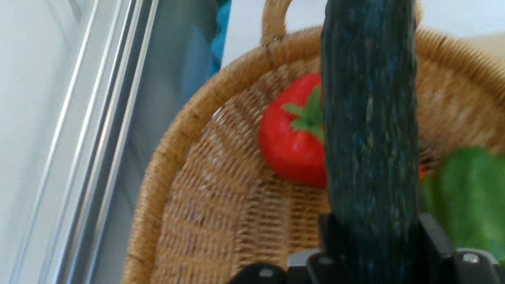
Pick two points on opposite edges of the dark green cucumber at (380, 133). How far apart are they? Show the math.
Actual size ≈ 2.8 cm
Edge pixels: (325, 136), (416, 132)
Size in the image = sqrt((416 - 325)^2 + (136 - 132)^2) = 91 px
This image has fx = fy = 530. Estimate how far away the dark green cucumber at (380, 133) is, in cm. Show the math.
Distance = focal length * actual size / size in the image = 530 * 2.8 / 91 = 16.3 cm
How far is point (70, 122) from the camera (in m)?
0.530
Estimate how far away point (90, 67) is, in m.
0.553
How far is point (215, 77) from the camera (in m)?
0.369
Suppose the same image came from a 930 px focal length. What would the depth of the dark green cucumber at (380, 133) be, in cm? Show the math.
Distance = focal length * actual size / size in the image = 930 * 2.8 / 91 = 28.6 cm
